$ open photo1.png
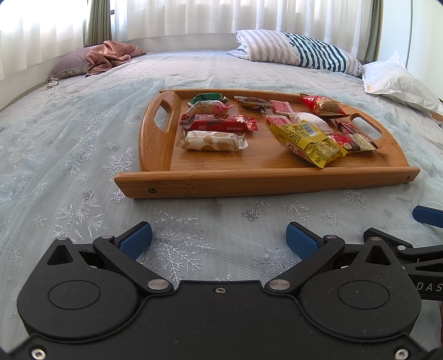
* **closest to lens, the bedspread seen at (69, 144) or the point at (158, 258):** the point at (158, 258)
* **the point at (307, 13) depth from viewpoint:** 1160 millimetres
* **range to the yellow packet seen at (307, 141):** 194 millimetres
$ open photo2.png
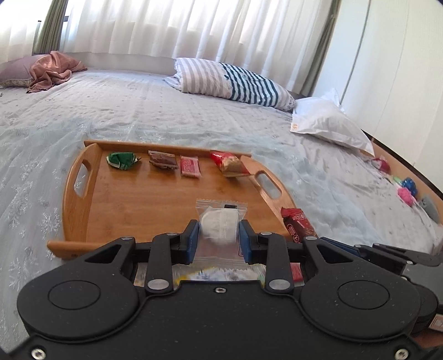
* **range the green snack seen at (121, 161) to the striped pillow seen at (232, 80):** 1092 millimetres
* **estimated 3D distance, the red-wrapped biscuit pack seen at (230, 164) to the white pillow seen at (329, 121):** 821 millimetres
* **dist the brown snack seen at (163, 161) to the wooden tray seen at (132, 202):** 103 millimetres
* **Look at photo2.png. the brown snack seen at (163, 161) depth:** 355 millimetres
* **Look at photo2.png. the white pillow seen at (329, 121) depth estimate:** 946 millimetres
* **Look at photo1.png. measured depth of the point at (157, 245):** 133 millimetres
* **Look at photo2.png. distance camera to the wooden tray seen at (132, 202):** 276 millimetres
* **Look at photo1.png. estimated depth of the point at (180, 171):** 162 millimetres
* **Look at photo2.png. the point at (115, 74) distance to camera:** 1120 millimetres
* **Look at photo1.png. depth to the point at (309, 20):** 1193 millimetres
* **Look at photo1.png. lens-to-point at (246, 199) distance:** 174 millimetres
